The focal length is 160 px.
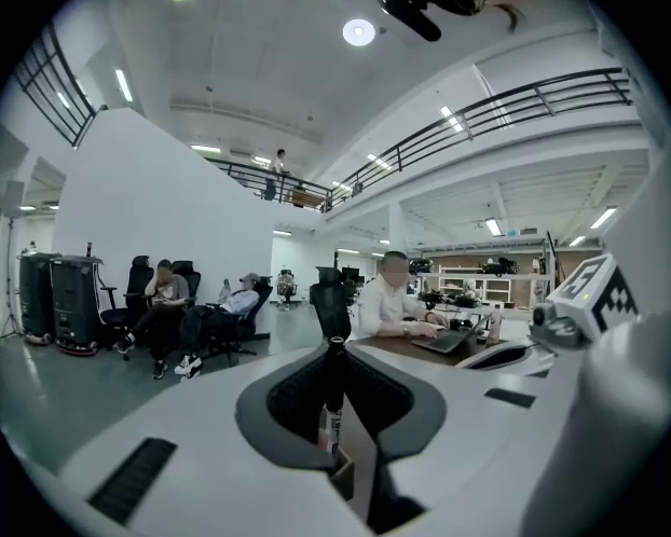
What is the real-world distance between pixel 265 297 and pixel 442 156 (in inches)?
114.37

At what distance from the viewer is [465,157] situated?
1.44m

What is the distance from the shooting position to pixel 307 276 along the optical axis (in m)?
5.17

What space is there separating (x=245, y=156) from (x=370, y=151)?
4.55 metres

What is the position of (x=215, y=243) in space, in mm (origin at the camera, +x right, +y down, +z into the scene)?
(-1586, -332, 1852)

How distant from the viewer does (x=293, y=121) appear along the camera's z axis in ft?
12.69

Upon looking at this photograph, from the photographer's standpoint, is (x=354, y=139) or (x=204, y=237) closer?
(x=204, y=237)

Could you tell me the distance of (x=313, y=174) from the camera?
545.6 cm

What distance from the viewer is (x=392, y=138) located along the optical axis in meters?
4.20

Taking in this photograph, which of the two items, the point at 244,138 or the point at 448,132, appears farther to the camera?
the point at 244,138

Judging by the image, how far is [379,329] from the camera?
0.88 meters

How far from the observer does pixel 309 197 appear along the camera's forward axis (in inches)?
164.91

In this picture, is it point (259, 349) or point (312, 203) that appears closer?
point (259, 349)

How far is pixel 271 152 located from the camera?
5131 millimetres

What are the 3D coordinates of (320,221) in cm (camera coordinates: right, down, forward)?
(-40.0, -129.0, 435.1)

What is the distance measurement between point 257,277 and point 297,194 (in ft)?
9.56

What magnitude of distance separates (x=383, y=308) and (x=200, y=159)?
9.762 feet
